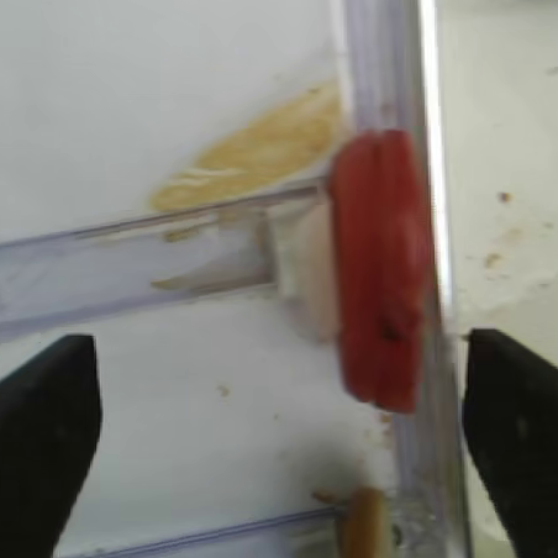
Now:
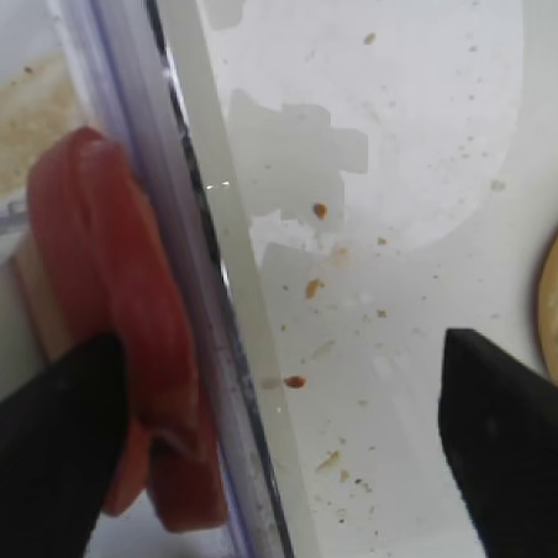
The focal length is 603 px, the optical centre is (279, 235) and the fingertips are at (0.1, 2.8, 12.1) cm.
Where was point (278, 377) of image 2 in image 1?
[457, 330]
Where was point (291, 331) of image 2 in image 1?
[471, 293]
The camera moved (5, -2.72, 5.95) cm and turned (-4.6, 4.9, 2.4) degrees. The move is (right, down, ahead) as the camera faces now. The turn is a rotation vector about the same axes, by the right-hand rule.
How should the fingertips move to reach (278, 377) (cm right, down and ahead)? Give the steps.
Match in image 1: (457, 330)
Lens distortion: small
Without the rotation = (457, 330) rotated by (4.6, -4.9, -2.4) degrees = (404, 273)
Parallax in x = 404 - 278 = 126 px
Pixels from centre = 404 - 279 = 125 px
Depth = (focal length * move right - pixels from centre * move ahead) / parallax = (603 * 5 - 125 * 5.95) / 126 = (3015 - 743.75) / 126 = 2271.25 / 126 = 18.0 cm
Right of the camera = (x - centre x) * depth / focal length = (278 - 279) * 18.0 / 603 = 0.0 cm
Down from the camera = (y - centre y) * depth / focal length = (377 - 235) * 18.0 / 603 = 4.2 cm
From the fingertips = (right, down, depth) - fingertips = (0.0, 4.2, 18.0) - (0.1, 2.8, 12.1) = (-0.1, 1.4, 5.9) cm
Between the fingers? no
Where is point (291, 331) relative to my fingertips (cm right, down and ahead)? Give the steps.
Match in image 1: (471, 293)
Lens distortion: small
Without the rotation = (471, 293) rotated by (4.6, -4.9, -2.4) degrees = (416, 237)
Parallax in x = 416 - 291 = 125 px
Pixels from centre = 416 - 279 = 137 px
Depth = (focal length * move right - pixels from centre * move ahead) / parallax = (603 * 5 - 137 * 5.95) / 125 = (3015 - 815.15) / 125 = 2199.85 / 125 = 17.6 cm
Right of the camera = (x - centre x) * depth / focal length = (291 - 279) * 17.6 / 603 = 0.4 cm
Down from the camera = (y - centre y) * depth / focal length = (331 - 235) * 17.6 / 603 = 2.8 cm
From the fingertips = (right, down, depth) - fingertips = (0.4, 2.8, 17.6) - (0.1, 2.8, 12.1) = (0.3, 0.0, 5.5) cm
Between the fingers? no
